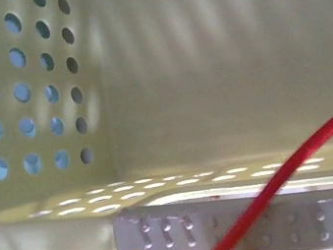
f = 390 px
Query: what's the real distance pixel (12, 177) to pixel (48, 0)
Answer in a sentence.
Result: My estimate is 0.086 m.
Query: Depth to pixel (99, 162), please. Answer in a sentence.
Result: It's about 0.195 m away.
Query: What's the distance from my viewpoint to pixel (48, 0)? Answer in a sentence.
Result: That's 0.187 m.
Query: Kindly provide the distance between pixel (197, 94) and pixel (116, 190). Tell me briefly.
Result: Straight line: 0.058 m.
